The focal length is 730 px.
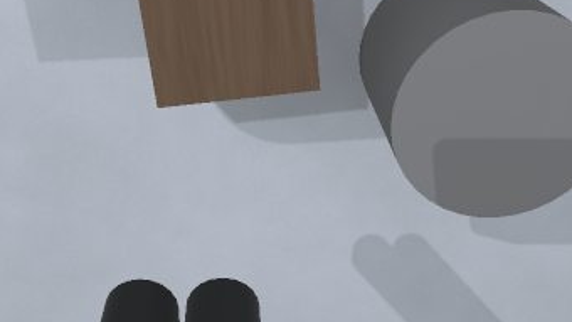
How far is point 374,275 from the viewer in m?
0.24

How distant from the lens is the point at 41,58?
0.667ft

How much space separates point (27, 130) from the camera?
21.3 cm

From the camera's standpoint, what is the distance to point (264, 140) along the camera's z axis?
21.9 centimetres

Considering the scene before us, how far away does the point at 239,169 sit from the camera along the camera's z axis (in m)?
0.22

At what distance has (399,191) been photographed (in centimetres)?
23.0

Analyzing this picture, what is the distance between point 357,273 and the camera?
9.57 inches

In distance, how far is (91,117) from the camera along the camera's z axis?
8.37 inches
